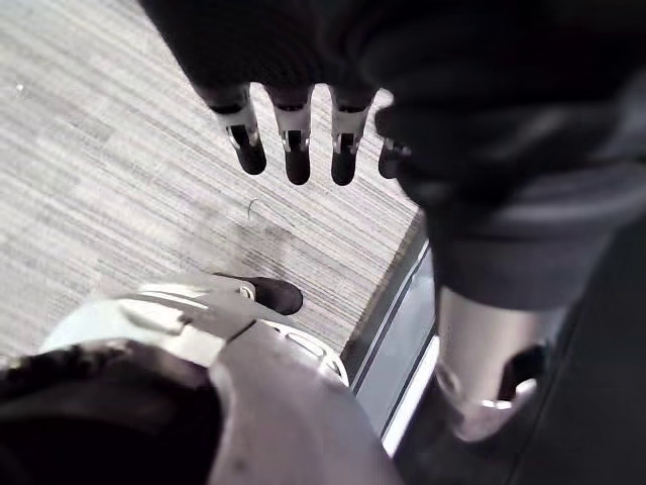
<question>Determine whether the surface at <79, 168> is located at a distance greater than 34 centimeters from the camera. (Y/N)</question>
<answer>Y</answer>
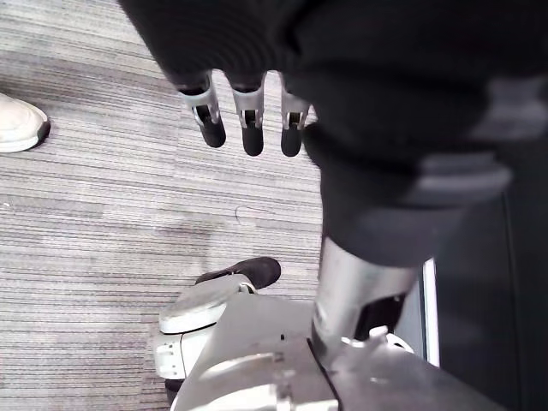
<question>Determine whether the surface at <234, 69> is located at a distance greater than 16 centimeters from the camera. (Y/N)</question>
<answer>N</answer>
